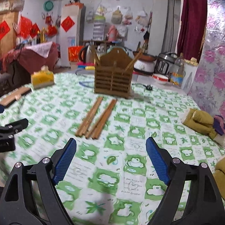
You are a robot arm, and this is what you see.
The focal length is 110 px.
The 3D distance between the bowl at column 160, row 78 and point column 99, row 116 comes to 62.2 centimetres.
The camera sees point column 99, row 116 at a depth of 29.4 centimetres.
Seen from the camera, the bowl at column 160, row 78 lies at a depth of 69.9 centimetres.
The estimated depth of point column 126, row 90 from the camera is 40.6 centimetres.
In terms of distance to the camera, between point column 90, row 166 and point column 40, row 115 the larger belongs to point column 40, row 115.
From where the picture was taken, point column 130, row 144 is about 22.4 centimetres away.
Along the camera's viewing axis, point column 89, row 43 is 208.9 centimetres out.
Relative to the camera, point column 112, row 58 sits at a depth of 39.9 centimetres.
